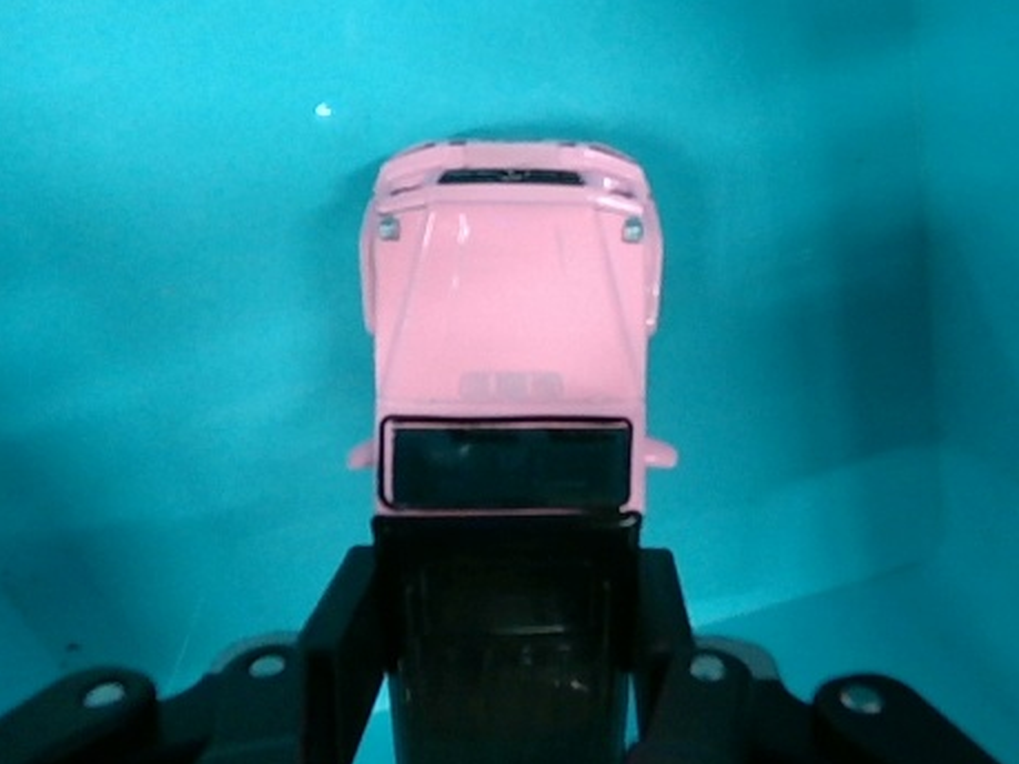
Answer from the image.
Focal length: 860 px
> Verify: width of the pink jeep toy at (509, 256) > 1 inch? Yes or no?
yes
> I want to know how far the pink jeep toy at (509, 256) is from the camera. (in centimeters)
around 14.8 centimeters
